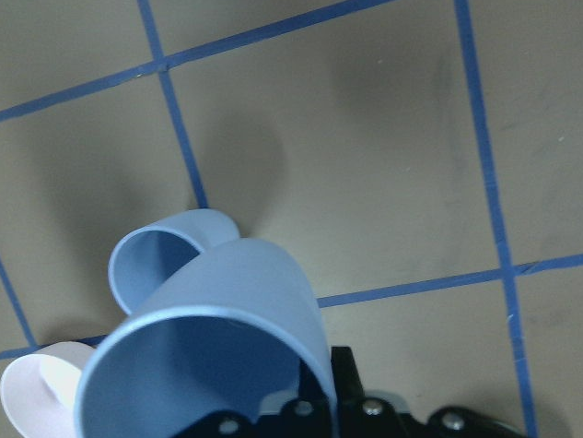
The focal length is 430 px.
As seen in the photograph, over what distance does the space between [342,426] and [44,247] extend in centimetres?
41.6

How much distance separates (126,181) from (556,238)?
37.5cm

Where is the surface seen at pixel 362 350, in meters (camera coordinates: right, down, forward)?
(0.066, 0.123, 0.400)

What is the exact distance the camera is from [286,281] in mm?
171

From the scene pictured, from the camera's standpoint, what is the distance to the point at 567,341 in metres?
0.365

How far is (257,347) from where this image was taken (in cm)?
20.0

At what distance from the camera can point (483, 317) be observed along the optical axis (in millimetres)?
373

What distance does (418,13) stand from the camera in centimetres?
32.1

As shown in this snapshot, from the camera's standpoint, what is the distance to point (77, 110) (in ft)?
1.271

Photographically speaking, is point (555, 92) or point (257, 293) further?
point (555, 92)

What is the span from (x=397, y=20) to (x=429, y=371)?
30.3 centimetres

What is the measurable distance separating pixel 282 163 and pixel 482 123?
163mm

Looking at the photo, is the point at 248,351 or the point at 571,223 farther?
the point at 571,223

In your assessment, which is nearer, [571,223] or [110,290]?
[571,223]

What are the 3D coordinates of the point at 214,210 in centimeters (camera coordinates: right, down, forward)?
(-7.0, -0.7, 38.6)

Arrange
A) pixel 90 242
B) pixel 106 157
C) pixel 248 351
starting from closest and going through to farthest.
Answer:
1. pixel 248 351
2. pixel 106 157
3. pixel 90 242

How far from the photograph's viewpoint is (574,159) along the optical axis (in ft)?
1.077

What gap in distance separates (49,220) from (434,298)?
0.373 meters

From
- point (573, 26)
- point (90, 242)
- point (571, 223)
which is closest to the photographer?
point (573, 26)

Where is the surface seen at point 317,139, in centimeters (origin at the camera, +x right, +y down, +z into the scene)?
(2.2, -6.6, 35.8)

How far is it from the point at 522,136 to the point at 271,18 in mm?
217

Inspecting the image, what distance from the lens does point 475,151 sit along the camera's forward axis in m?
0.339

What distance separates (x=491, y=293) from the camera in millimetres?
366
